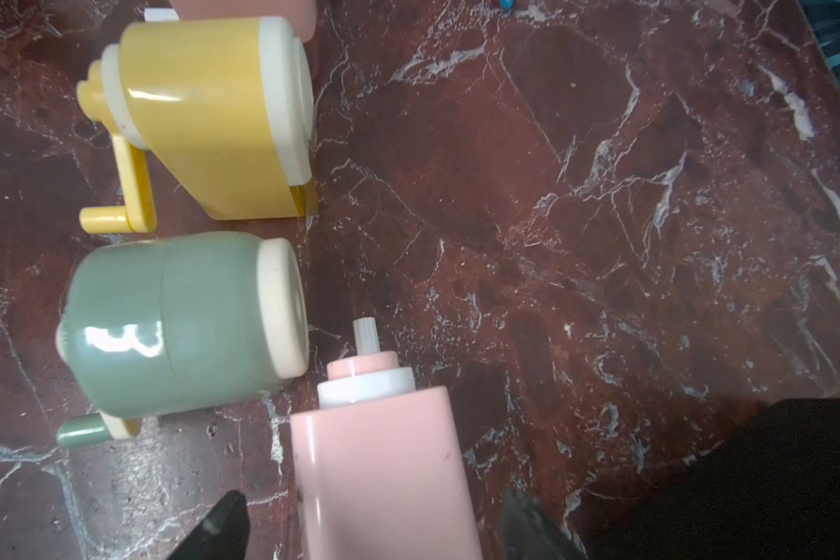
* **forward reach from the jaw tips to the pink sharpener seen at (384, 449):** 0.6 inches
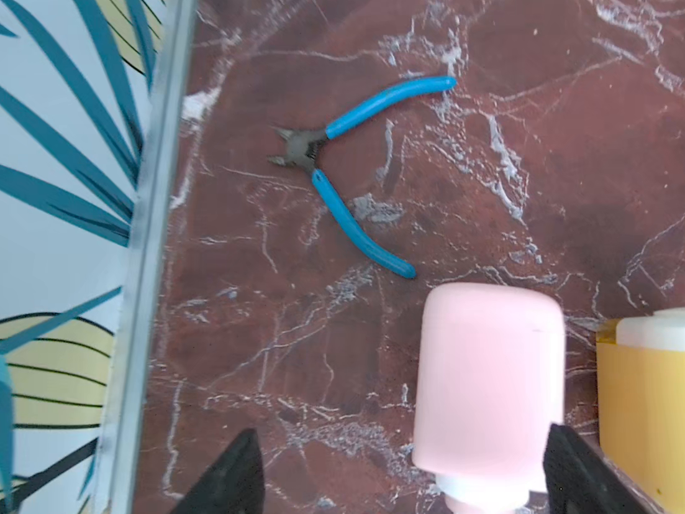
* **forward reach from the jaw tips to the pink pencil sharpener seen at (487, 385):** 1.7 inches
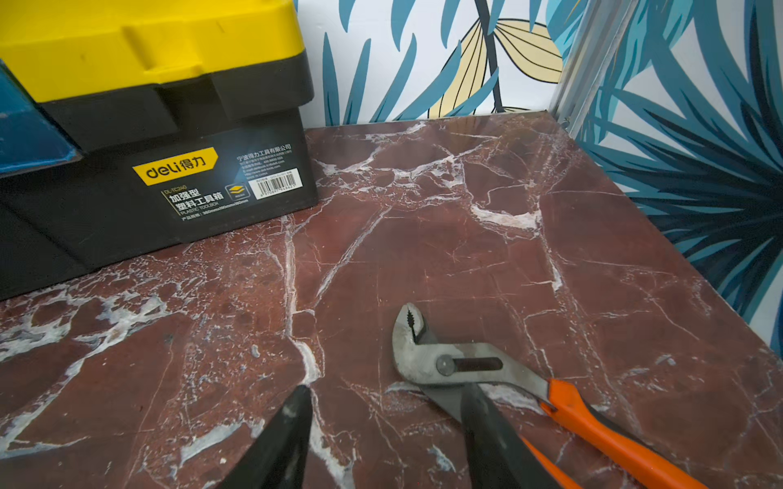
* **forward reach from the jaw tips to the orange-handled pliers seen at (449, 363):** 2.2 inches
